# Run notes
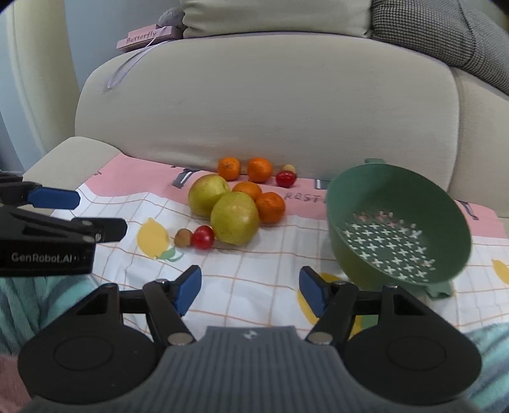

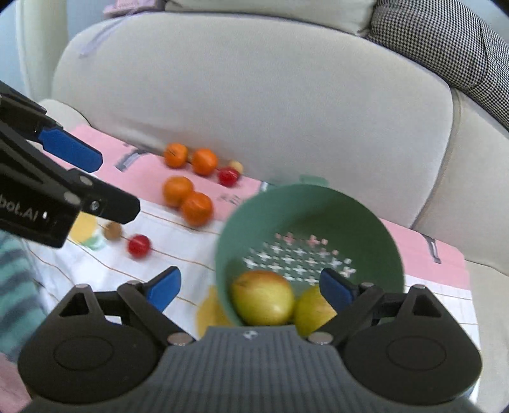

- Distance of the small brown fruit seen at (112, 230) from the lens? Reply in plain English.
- Somewhere near 27.9 centimetres.
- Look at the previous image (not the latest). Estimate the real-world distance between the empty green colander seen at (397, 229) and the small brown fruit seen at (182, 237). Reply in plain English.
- It's about 31.6 centimetres.
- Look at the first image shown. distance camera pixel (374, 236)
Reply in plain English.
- It's about 31.6 centimetres away.
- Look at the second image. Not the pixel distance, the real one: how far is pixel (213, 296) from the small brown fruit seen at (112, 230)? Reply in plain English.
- My estimate is 16.1 centimetres.
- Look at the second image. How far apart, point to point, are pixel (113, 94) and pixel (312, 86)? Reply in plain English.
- Close to 40.6 centimetres.
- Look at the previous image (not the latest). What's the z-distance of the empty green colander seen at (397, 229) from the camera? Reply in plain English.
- It's about 31.7 centimetres away.
